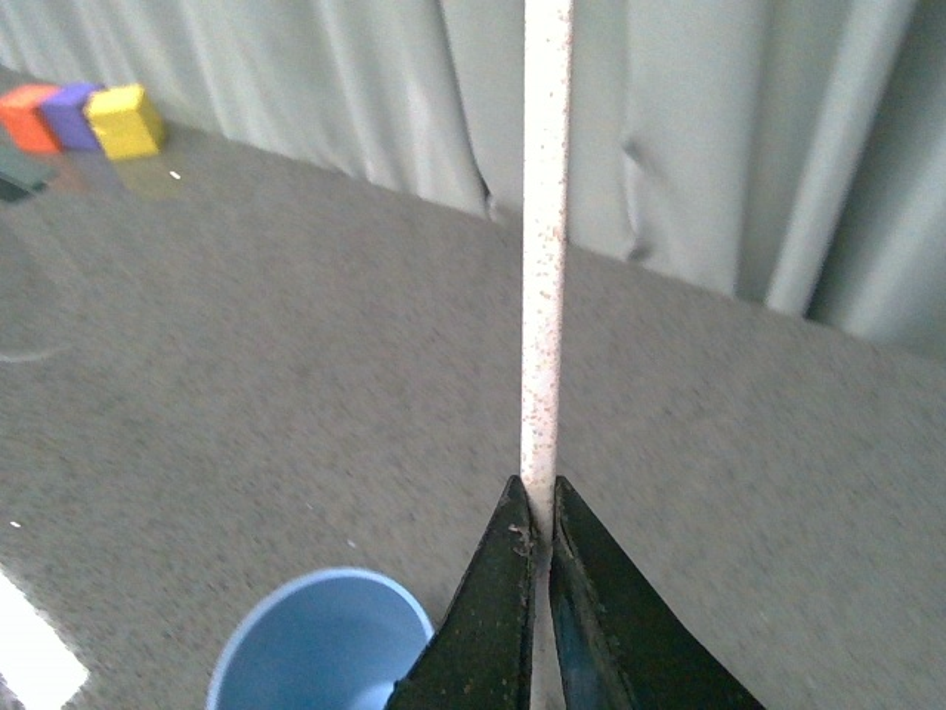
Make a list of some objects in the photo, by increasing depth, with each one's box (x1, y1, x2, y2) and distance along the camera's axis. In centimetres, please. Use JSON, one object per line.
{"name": "blue cup", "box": [205, 568, 433, 710], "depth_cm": 24.9}
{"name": "gray curtain", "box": [0, 0, 946, 358], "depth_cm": 40.7}
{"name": "yellow block", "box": [84, 84, 166, 160], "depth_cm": 70.6}
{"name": "purple block", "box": [40, 83, 102, 151], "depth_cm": 72.1}

